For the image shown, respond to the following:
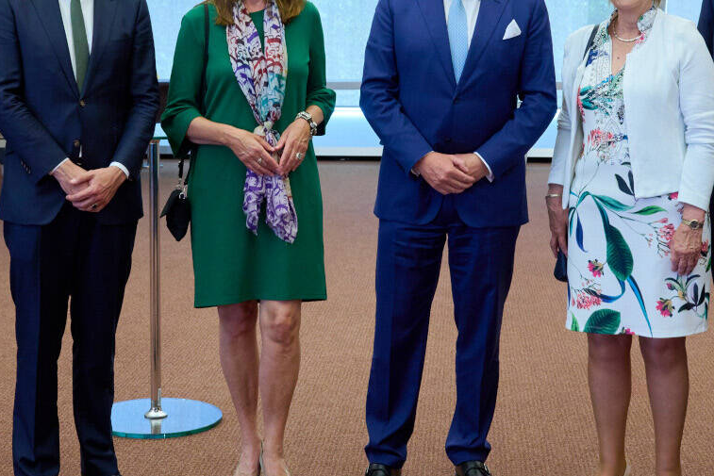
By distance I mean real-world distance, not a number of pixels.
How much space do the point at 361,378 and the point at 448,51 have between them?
73.6 inches

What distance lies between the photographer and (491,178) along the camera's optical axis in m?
3.17

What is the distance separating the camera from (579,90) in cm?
311

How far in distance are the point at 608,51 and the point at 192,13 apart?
1191mm

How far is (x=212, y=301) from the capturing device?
322cm

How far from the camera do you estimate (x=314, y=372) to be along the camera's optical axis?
15.5 feet

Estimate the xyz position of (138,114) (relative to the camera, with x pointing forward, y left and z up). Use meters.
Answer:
(3.19, 0.63, 0.36)

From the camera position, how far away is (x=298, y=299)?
10.8 ft

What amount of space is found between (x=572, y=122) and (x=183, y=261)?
14.8 feet

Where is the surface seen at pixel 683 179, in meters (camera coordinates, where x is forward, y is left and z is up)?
(2.96, -0.88, 0.16)

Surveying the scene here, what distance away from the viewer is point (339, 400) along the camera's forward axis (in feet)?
14.3

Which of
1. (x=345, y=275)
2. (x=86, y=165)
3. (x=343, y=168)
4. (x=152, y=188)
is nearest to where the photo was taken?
(x=86, y=165)

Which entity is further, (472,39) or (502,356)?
(502,356)

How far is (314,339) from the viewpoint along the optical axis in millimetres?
5250

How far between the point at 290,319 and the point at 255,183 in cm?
42

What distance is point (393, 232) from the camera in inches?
130

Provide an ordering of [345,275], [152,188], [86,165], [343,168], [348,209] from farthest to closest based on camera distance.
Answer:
1. [343,168]
2. [348,209]
3. [345,275]
4. [152,188]
5. [86,165]

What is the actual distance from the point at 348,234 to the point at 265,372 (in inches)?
193

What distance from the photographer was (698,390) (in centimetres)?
447

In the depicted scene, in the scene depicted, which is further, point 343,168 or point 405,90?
point 343,168

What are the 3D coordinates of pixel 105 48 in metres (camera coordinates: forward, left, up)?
(3.09, 0.70, 0.53)

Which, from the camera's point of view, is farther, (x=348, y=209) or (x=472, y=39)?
(x=348, y=209)

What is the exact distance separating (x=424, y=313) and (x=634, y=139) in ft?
2.73
